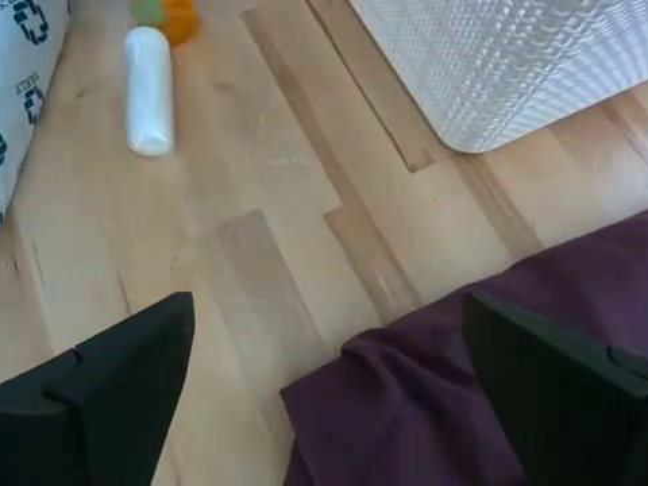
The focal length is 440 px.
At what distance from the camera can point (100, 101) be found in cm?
26.8

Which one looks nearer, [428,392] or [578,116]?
[428,392]

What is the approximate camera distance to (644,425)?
2.43 inches

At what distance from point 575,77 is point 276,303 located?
6.96 inches

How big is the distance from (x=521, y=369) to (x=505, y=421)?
0.048 feet

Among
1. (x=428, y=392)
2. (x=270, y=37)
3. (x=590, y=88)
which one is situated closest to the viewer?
(x=428, y=392)

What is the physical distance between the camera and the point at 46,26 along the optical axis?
0.838 feet

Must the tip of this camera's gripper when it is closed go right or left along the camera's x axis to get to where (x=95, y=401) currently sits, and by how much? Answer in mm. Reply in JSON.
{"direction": "left", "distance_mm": 36}

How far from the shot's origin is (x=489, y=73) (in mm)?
191

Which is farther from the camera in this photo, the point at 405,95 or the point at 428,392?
the point at 405,95

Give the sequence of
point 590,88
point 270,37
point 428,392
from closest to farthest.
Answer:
point 428,392, point 590,88, point 270,37

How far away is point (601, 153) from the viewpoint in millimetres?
261

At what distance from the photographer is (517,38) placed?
0.541 feet

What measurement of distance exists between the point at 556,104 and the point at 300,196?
0.141 m

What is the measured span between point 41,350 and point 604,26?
291mm

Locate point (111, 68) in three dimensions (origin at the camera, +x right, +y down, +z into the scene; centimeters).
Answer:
(-13.8, -11.3, 27.6)

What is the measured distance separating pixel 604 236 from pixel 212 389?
0.200m

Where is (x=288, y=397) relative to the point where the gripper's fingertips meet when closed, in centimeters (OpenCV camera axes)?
(-2.1, 5.5, 9.9)

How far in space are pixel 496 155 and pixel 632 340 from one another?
0.401ft

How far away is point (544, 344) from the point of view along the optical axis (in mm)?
80

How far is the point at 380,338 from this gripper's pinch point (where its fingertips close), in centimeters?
10.0

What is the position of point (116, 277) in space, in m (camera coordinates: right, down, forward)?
(-0.114, 0.019, 0.235)

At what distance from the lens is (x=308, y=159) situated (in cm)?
25.8

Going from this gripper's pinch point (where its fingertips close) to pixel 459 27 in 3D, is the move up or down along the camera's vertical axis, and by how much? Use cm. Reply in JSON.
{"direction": "up", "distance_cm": 11.1}

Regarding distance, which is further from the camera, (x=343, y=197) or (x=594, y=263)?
(x=343, y=197)

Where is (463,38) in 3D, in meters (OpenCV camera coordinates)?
(0.060, -0.088, 0.192)

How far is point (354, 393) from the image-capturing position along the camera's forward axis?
18.4 centimetres
